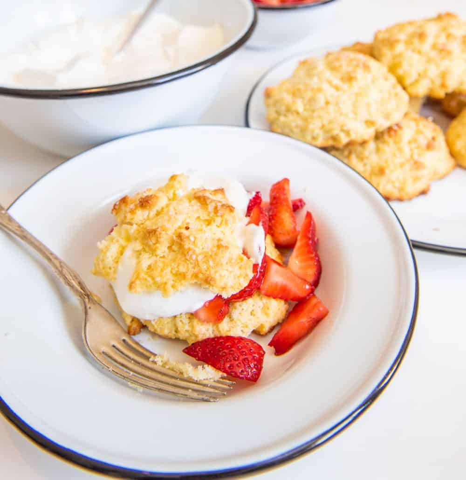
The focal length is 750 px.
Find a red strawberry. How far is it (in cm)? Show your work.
Pixel: (229, 356)
Endpoints: (187, 346), (262, 363)
Span in pixels = sqrt((262 - 187)^2 + (363 - 346)^2) = 77 px
Physical span: about 3.7 cm
Depth = focal length * physical span / span in pixels = 750 * 3.7 / 77 = 36.0 cm
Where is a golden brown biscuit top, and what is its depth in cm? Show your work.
Pixel: (176, 241)
Endpoints: (110, 234), (241, 248)
Span in pixels = sqrt((241 - 110)^2 + (248 - 234)^2) = 132 px
Physical span: about 6.6 cm
Depth = focal length * physical span / span in pixels = 750 * 6.6 / 132 = 37.5 cm
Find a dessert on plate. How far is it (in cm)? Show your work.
Pixel: (213, 268)
Endpoints: (106, 237), (326, 310)
Span in pixels = sqrt((326 - 106)^2 + (310 - 237)^2) = 232 px
Physical span: about 11.7 cm
Depth = focal length * physical span / span in pixels = 750 * 11.7 / 232 = 37.8 cm
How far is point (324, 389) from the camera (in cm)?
32.3
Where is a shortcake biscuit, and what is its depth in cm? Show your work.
Pixel: (232, 323)
Endpoints: (130, 333), (285, 301)
Span in pixels = sqrt((285 - 130)^2 + (333 - 301)^2) = 158 px
Physical span: about 8.0 cm
Depth = focal length * physical span / span in pixels = 750 * 8.0 / 158 = 38.0 cm
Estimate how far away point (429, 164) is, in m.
0.47
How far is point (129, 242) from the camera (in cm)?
38.2
